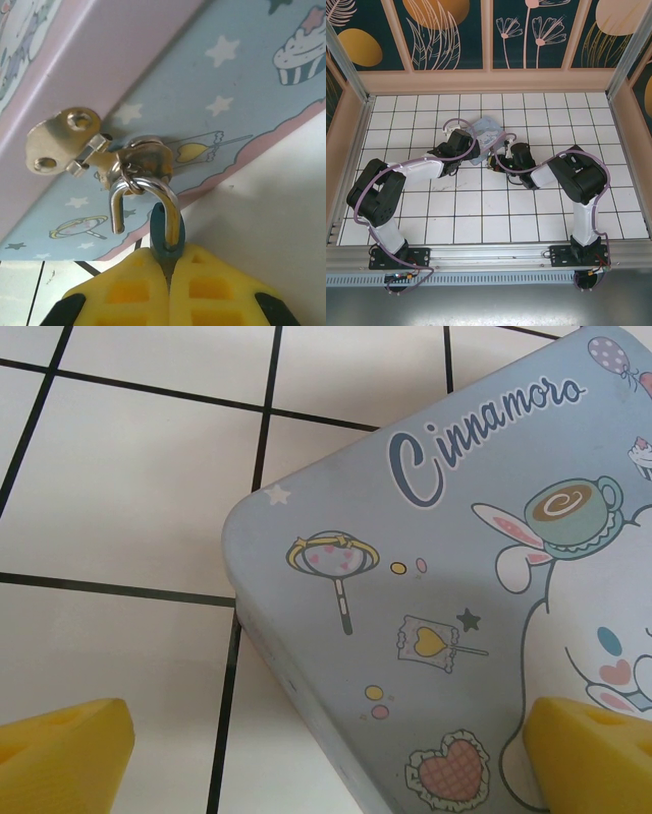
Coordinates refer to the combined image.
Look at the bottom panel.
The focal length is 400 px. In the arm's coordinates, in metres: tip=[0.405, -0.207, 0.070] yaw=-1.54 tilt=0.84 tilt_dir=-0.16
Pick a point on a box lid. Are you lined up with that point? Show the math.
Box lid: pixel (449, 590)
Going straight down, the gripper lands at: (330, 718)
Error right in the image ≈ 0.028 m
Error up in the image ≈ 0.030 m
Image right, in the arm's axes = (cos(yaw), sin(yaw)) = (cos(-1.54), sin(-1.54)) = (0.031, -1.000)
Image up, in the arm's axes = (-sin(yaw), cos(yaw)) = (1.000, 0.031)
Move = error right × image right + error up × image up = 0.028 × (0.031, -1.000) + 0.030 × (1.000, 0.031) = (0.031, -0.027) m
Target = tip + move = (0.405, -0.207) + (0.031, -0.027) = (0.436, -0.234) m
Distance to move = √(0.031² + (-0.027)²) = 0.041 m
Lined up (within 0.02 m)? 0.041 ≥ 0.02, so no
